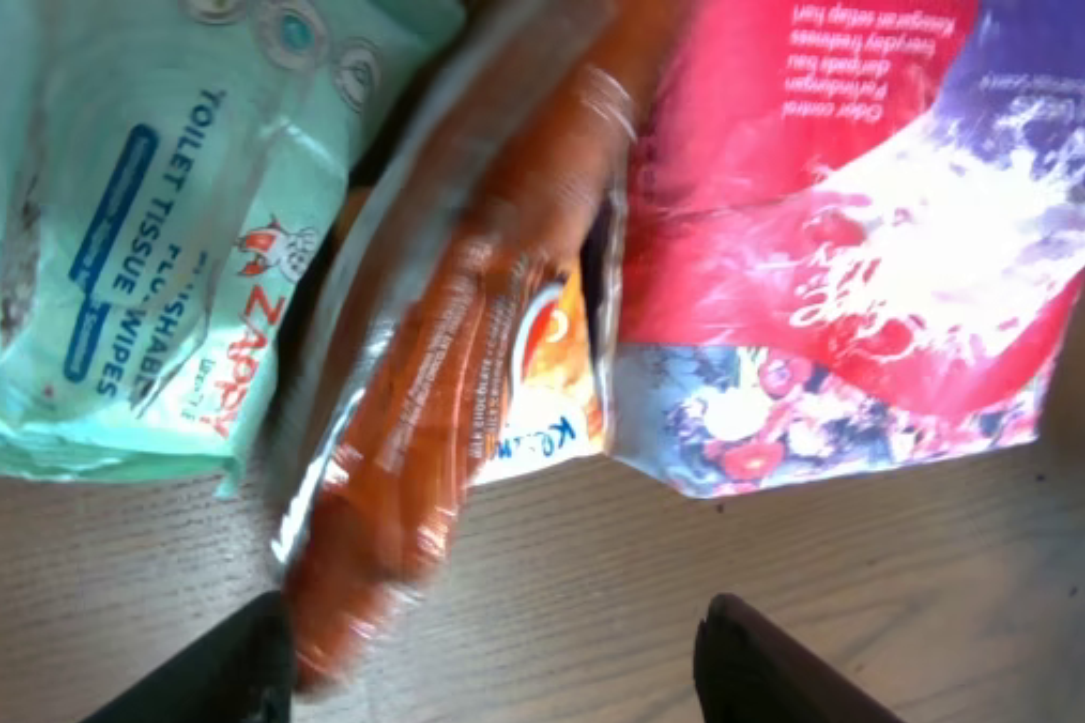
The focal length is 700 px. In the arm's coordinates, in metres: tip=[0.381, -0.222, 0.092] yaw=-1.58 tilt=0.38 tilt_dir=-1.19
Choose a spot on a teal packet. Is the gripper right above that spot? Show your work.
Teal packet: at (140, 131)
Going straight down, the gripper lands at: (413, 505)
Gap right in the picture ≈ -0.041 m
Gap up in the picture ≈ 0.066 m
Picture right, in the arm's axes = (cos(yaw), sin(yaw)) = (cos(-1.58), sin(-1.58)) = (-0.009, -1.000)
Picture up, in the arm's axes = (-sin(yaw), cos(yaw)) = (1.000, -0.009)
Move = gap right × picture right + gap up × picture up = -0.041 × (-0.009, -1.000) + 0.066 × (1.000, -0.009) = (0.066, 0.040) m
New position = tip + move = (0.381, -0.222) + (0.066, 0.040) = (0.447, -0.182) m
Distance to move = √(0.066² + 0.040²) = 0.077 m
Lined up (within 0.02 m)? 0.077 ≥ 0.02, so no
